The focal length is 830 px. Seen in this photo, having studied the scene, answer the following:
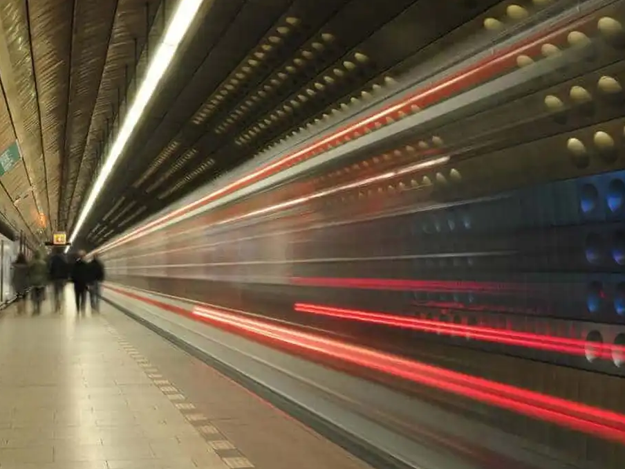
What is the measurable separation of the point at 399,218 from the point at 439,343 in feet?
3.36

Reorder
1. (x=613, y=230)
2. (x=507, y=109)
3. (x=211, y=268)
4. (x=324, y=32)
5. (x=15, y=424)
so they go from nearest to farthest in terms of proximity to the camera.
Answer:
(x=613, y=230) < (x=507, y=109) < (x=15, y=424) < (x=324, y=32) < (x=211, y=268)

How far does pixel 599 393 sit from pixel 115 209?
32.0 metres

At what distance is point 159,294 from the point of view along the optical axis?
2192cm

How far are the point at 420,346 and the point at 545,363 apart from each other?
1.60m

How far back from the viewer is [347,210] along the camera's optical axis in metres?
7.17

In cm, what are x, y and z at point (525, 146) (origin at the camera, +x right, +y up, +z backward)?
(114, 47, -443)

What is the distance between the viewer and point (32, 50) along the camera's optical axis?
1081 cm

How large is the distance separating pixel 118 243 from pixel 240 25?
2868 cm

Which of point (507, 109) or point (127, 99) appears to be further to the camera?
point (127, 99)

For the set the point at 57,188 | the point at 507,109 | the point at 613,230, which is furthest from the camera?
the point at 57,188

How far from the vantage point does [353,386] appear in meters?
6.94

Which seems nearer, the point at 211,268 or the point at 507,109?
the point at 507,109

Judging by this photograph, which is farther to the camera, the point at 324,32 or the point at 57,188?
the point at 57,188

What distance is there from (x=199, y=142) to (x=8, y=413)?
351 inches

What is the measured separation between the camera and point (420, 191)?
5.66 m

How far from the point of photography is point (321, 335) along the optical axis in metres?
7.96

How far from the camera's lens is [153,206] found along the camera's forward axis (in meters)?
28.5

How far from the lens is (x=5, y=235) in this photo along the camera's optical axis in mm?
30972

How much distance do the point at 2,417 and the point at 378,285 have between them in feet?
11.5

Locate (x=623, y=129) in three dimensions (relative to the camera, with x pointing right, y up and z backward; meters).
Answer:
(1.42, 0.48, -3.77)

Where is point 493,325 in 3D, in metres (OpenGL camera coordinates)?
(1.04, -0.52, -4.74)

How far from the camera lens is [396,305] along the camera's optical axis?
20.1ft
